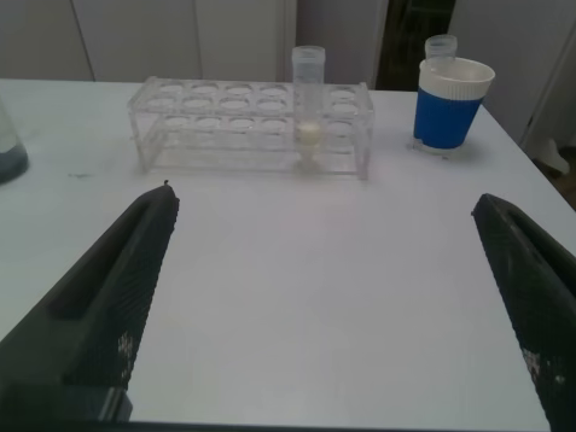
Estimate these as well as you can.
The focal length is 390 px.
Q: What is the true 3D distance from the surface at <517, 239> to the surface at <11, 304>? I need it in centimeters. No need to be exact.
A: The straight-line distance between the surface at <517, 239> and the surface at <11, 304> is 32 cm.
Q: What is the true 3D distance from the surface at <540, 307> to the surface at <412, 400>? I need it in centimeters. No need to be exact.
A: The straight-line distance between the surface at <540, 307> and the surface at <412, 400> is 17 cm.
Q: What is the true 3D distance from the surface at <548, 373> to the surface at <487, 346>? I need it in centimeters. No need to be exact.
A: The straight-line distance between the surface at <548, 373> and the surface at <487, 346> is 20 cm.
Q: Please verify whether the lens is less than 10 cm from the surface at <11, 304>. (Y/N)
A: N
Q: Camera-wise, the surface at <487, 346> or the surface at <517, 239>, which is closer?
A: Of the two, the surface at <487, 346> and the surface at <517, 239>, the one nearest the camera is the surface at <517, 239>.
